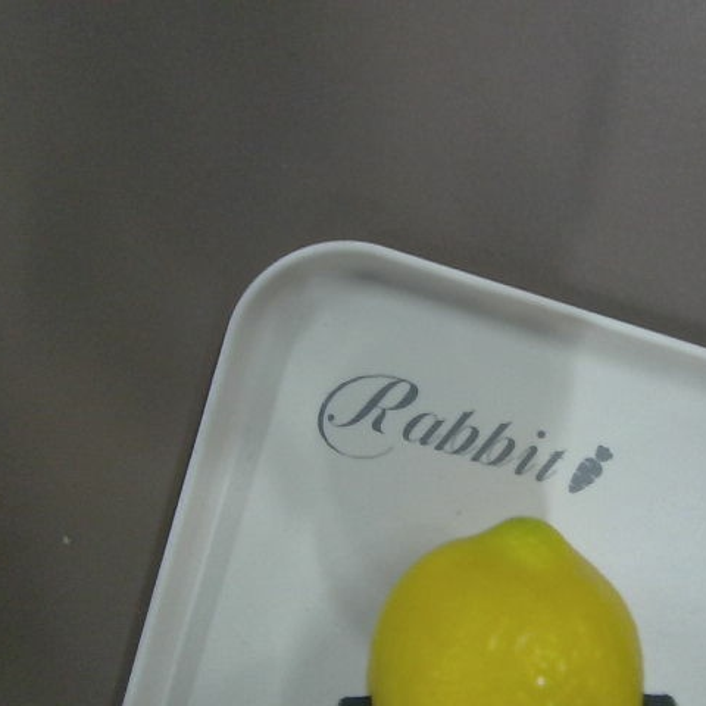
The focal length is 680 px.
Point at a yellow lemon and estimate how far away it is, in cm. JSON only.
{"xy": [503, 618], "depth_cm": 13.8}
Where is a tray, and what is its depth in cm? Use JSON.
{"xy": [402, 403], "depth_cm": 20.6}
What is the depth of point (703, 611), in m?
0.213
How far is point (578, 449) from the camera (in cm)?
20.8
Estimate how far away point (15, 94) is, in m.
0.198
